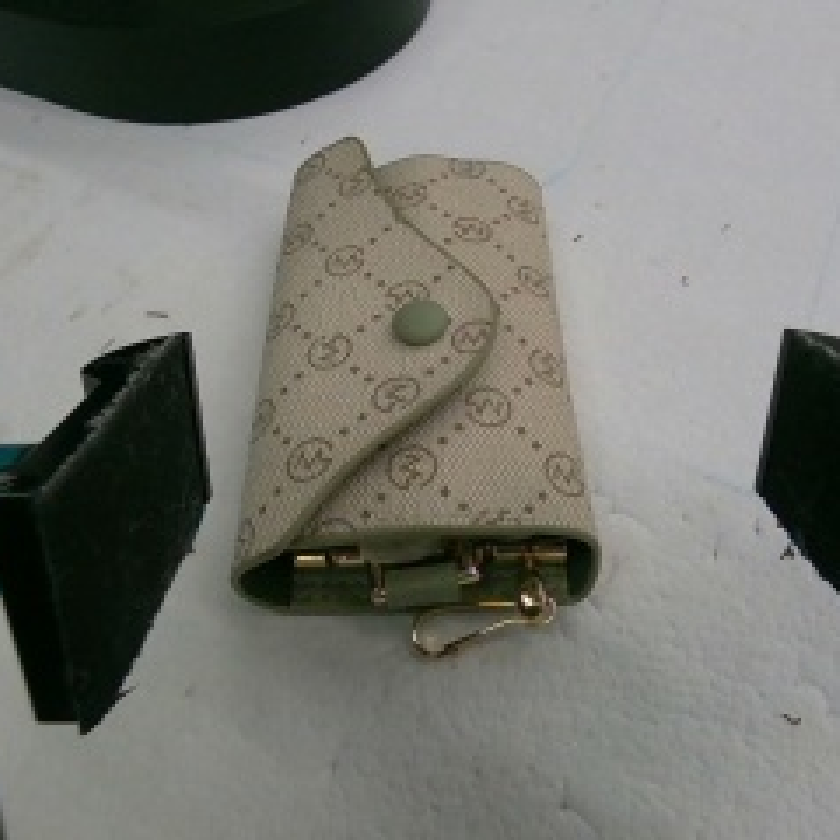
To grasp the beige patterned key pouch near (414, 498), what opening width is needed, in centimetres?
Roughly 5.8 cm.
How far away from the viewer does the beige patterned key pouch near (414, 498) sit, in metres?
Roughly 0.125 m.
